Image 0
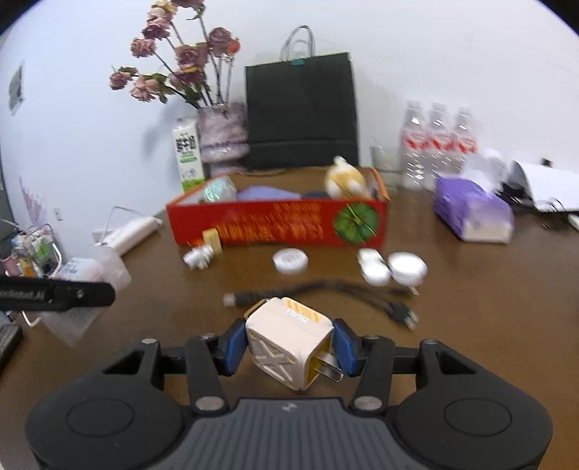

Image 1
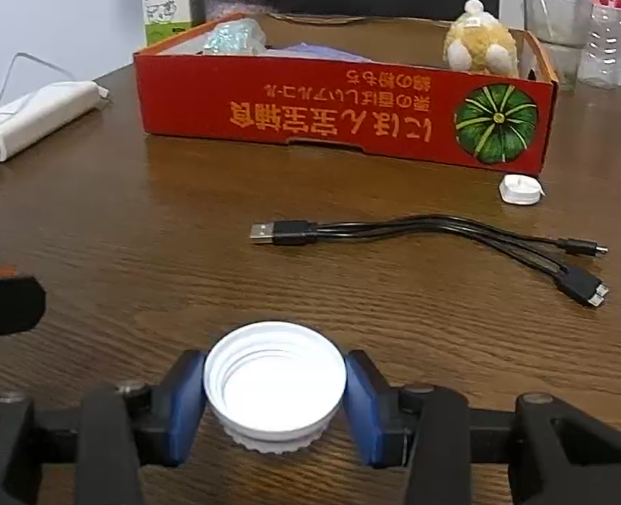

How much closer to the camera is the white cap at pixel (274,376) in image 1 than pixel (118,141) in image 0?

65.1 cm

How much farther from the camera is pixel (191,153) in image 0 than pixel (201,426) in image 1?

44.9 cm

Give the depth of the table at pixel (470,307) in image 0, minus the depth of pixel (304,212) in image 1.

-9.6 cm

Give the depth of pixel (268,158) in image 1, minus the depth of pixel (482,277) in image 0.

12.2 cm

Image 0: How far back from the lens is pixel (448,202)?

36.7 cm

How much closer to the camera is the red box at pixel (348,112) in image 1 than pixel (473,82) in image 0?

5.8 cm

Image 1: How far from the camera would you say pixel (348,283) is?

26.1 cm

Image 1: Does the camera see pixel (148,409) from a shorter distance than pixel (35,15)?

yes

